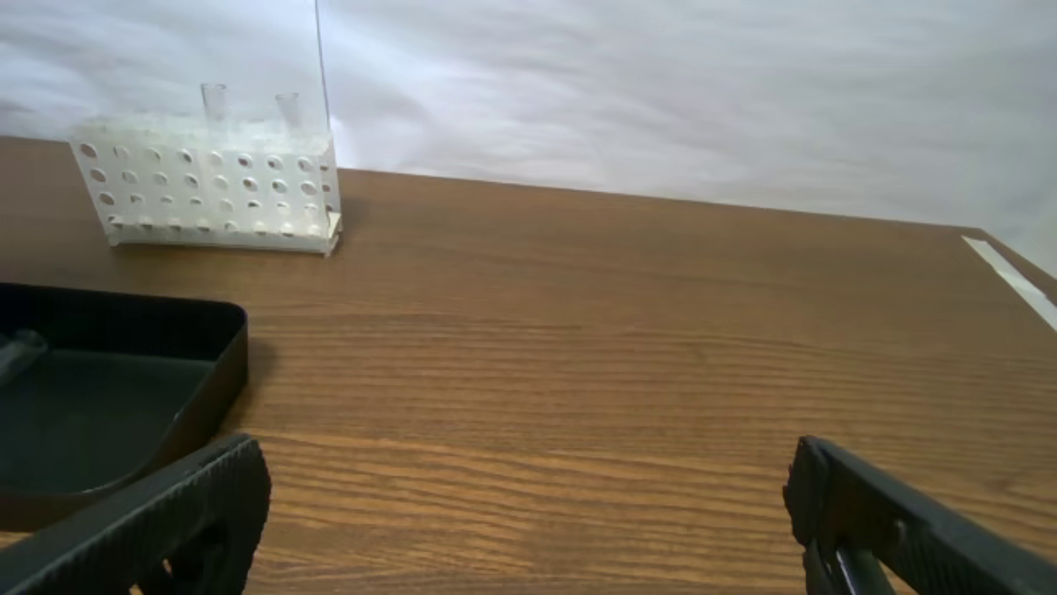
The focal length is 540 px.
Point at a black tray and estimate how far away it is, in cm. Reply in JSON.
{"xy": [116, 404], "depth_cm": 30.7}
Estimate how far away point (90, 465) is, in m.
0.274
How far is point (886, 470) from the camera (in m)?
0.326
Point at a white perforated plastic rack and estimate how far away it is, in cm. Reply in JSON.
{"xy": [215, 180], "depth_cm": 42.5}
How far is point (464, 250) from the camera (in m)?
0.493
